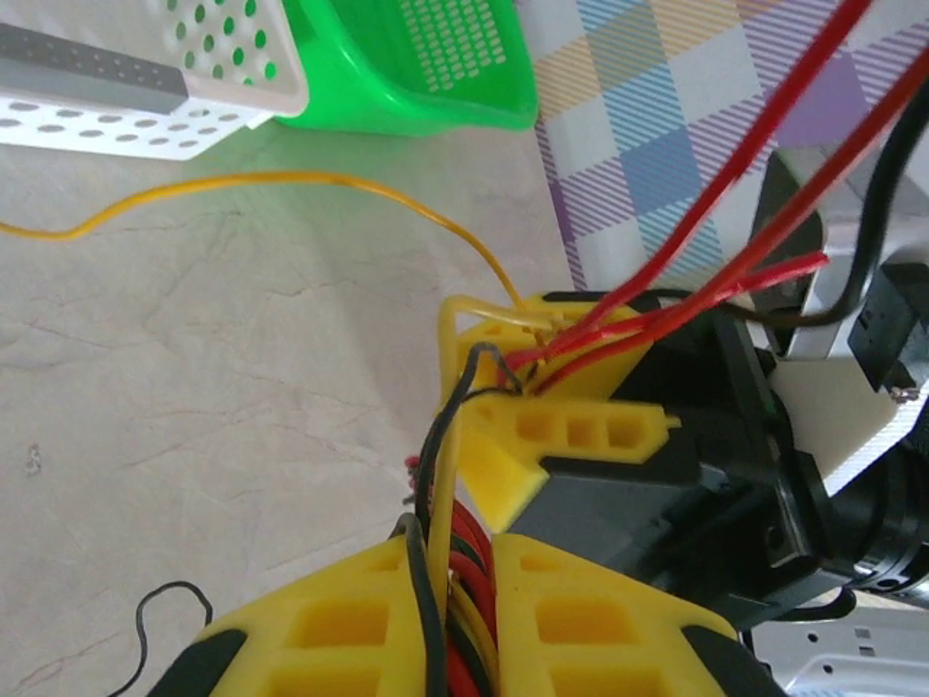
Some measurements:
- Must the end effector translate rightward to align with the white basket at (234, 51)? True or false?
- false
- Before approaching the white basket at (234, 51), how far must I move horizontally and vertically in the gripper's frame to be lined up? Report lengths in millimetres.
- 104 millimetres left and 82 millimetres up
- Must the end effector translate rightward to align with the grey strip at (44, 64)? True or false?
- false
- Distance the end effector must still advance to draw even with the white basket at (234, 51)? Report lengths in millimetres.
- about 231 millimetres
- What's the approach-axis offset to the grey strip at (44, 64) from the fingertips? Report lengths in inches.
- about 4.5 inches
